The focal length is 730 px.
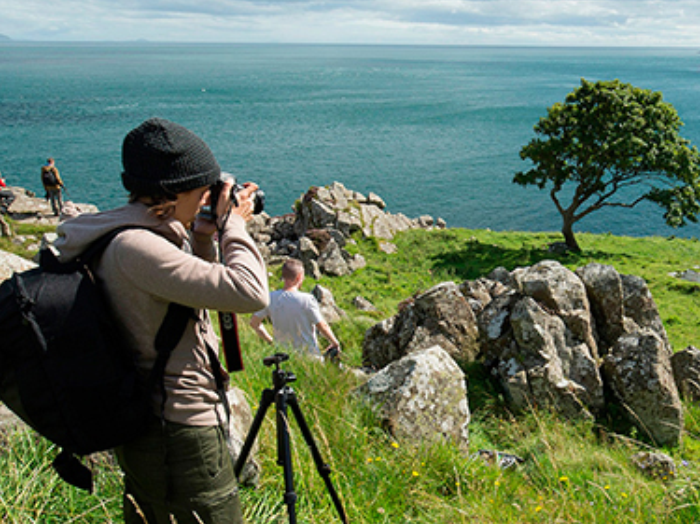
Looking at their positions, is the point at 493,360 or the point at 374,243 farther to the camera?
the point at 374,243

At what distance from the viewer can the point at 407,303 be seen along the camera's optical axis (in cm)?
1834

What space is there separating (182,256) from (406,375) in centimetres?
680

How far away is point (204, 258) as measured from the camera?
4457 millimetres

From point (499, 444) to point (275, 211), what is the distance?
2178 inches

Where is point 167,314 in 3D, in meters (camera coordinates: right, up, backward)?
(-0.89, -0.30, -4.12)

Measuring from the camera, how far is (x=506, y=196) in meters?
77.3

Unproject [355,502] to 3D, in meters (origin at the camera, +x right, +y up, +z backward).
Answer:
(0.05, -1.97, -5.89)

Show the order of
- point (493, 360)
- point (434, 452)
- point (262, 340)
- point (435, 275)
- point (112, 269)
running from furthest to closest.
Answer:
point (435, 275) → point (493, 360) → point (262, 340) → point (434, 452) → point (112, 269)

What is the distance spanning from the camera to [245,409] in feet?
23.8

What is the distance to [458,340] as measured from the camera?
658 inches

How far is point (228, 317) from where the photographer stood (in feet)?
15.5

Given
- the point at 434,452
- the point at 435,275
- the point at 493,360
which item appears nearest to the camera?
the point at 434,452

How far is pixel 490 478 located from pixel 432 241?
35.0 m

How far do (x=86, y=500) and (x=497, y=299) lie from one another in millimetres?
13425

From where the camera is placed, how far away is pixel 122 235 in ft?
13.0

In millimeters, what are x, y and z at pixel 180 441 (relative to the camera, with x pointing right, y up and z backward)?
(-856, -965, -4082)

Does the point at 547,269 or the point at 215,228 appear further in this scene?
the point at 547,269

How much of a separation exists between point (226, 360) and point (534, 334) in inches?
461

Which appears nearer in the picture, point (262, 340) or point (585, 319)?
point (262, 340)

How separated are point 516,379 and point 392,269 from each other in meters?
22.1

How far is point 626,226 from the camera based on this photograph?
218 feet

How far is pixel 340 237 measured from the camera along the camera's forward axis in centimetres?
4041
